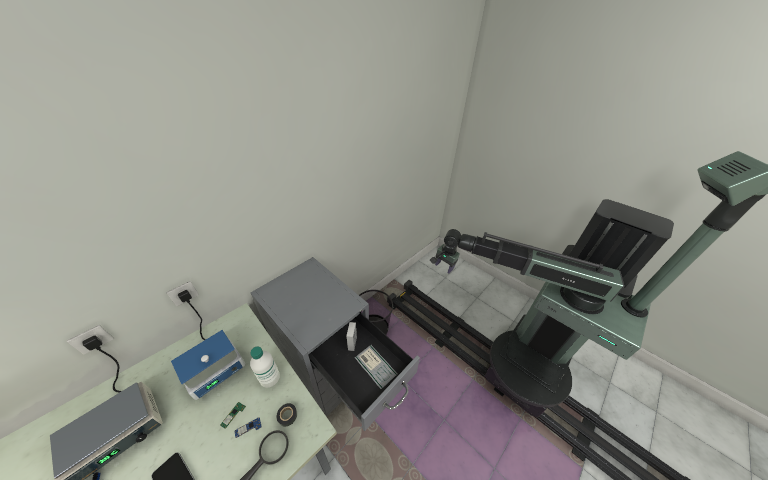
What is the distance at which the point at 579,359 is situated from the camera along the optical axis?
186.9cm

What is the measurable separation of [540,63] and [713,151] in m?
0.900

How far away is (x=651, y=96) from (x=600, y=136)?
244mm

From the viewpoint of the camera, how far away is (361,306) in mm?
1284

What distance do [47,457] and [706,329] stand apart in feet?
9.527

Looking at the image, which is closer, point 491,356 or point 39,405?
point 39,405

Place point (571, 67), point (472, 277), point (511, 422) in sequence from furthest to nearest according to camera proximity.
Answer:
point (472, 277) → point (511, 422) → point (571, 67)

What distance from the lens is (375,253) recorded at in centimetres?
200.0

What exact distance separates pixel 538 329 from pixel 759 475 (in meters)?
1.278

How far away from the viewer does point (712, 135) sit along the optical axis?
1.230 m

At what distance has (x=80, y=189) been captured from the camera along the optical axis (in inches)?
29.49

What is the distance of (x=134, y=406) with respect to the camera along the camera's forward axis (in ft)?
2.757

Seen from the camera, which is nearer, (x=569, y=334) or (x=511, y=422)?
(x=569, y=334)

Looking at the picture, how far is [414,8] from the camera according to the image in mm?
1262

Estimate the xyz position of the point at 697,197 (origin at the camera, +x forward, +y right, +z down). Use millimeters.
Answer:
(1349, 1533, -208)

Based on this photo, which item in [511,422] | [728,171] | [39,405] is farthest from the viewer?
[511,422]

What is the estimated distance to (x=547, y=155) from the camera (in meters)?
1.725

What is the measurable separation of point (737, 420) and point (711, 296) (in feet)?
2.686

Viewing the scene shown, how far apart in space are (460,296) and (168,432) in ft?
6.275

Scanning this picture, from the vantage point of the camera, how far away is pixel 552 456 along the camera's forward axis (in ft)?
4.763

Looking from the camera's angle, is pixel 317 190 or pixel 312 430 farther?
pixel 317 190

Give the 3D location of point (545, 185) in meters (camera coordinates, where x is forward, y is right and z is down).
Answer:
(1.812, 1.061, -0.358)

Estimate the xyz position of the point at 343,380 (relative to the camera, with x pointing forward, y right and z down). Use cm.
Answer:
(116.4, -17.1, 59.3)
